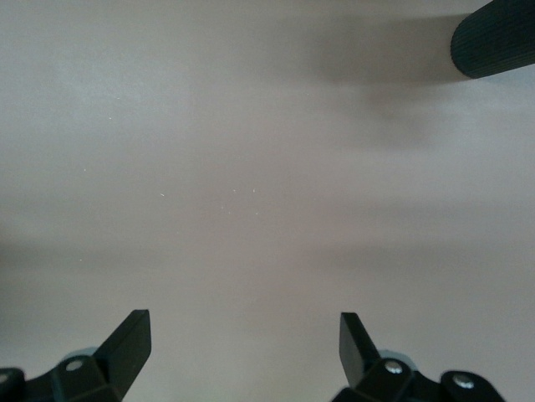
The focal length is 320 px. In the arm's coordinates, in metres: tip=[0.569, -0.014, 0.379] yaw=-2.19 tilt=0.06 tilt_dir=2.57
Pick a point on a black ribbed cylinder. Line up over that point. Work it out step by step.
Black ribbed cylinder: pixel (493, 42)
Going straight down, the gripper lands at: (260, 198)
Error right in the picture ≈ 0.293 m
Error up in the picture ≈ 0.209 m
Picture right, in the arm's axes = (cos(yaw), sin(yaw)) = (cos(-2.19), sin(-2.19)) = (-0.580, -0.814)
Picture up, in the arm's axes = (-sin(yaw), cos(yaw)) = (0.814, -0.580)
Move = error right * picture right + error up * picture up = 0.293 * (-0.580, -0.814) + 0.209 * (0.814, -0.580) = (0.000, -0.360) m
Target = tip + move = (0.569, -0.014) + (0.000, -0.360) = (0.569, -0.374) m
Length of the move = sqrt(0.000^2 + (-0.360)^2) = 0.360 m
Lined up before the move (within 0.02 m)? 0.360 >= 0.02, so no
